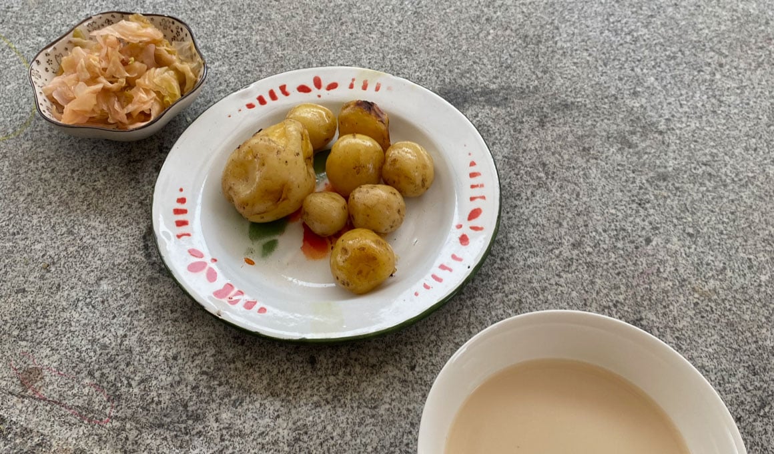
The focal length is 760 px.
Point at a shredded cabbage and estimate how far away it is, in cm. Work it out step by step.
Location: (121, 76)
Opposite edges: (47, 96), (197, 54)
Apparent size = √((197 − 47)² + (96 − 54)²) = 156 px
Real size ≈ 10.9 cm
Depth = focal length × real size ÷ apparent size = 760 × 10.9 ÷ 156 = 53.1 cm
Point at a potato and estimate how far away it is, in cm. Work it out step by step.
Location: (270, 173)
Opposite edges: (241, 213), (303, 127)
Apparent size = √((303 − 241)² + (213 − 127)²) = 106 px
Real size ≈ 6.6 cm
Depth = focal length × real size ÷ apparent size = 760 × 6.6 ÷ 106 = 47.3 cm
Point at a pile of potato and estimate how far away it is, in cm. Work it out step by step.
Location: (349, 175)
Opposite edges: (242, 143), (405, 215)
Apparent size = √((405 − 242)² + (215 − 143)²) = 178 px
Real size ≈ 11.2 cm
Depth = focal length × real size ÷ apparent size = 760 × 11.2 ÷ 178 = 47.8 cm
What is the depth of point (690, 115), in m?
0.57
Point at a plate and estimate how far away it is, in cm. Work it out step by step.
Location: (294, 255)
Opposite edges: (155, 232), (498, 194)
Apparent size = √((498 − 155)² + (232 − 194)²) = 345 px
Real size ≈ 22.1 cm
Depth = focal length × real size ÷ apparent size = 760 × 22.1 ÷ 345 = 48.7 cm
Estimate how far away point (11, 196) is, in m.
0.52
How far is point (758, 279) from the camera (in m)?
0.48
